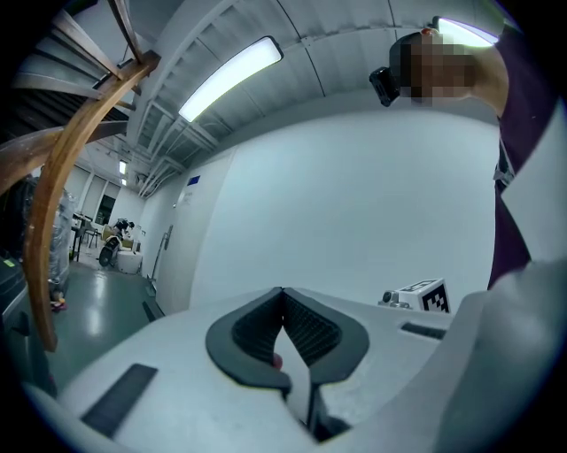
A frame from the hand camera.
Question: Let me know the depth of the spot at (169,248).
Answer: 146 centimeters

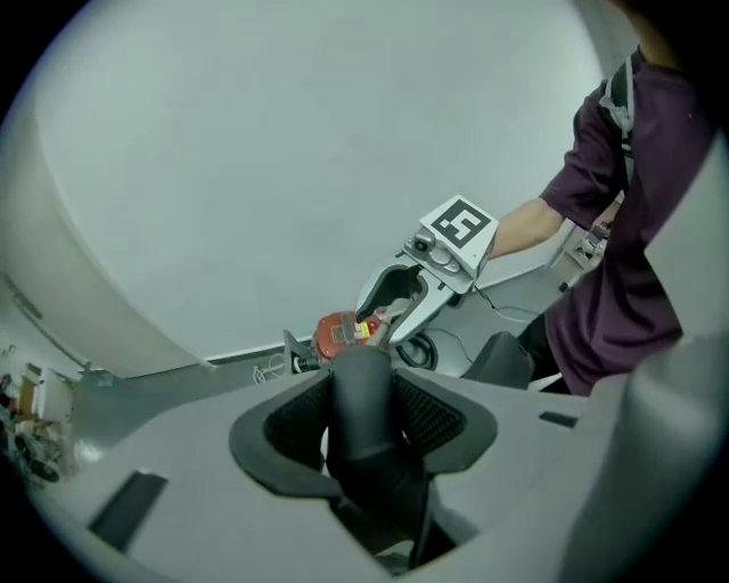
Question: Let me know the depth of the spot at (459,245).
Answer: 18 centimeters

